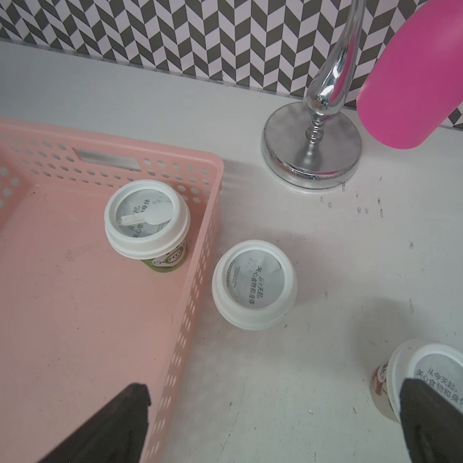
fingertip centering move for the chrome stand seen at x=312, y=145: 0.076 m right, 0.036 m up
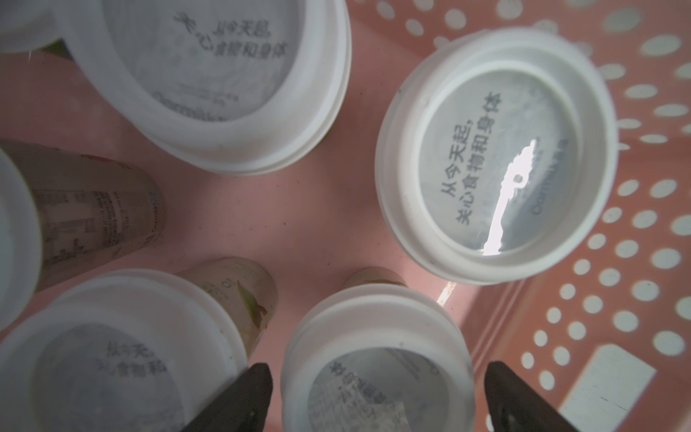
fingertip centering move for the white-lidded yogurt cup seen at x=224, y=77: 0.040 m left, 0.093 m up
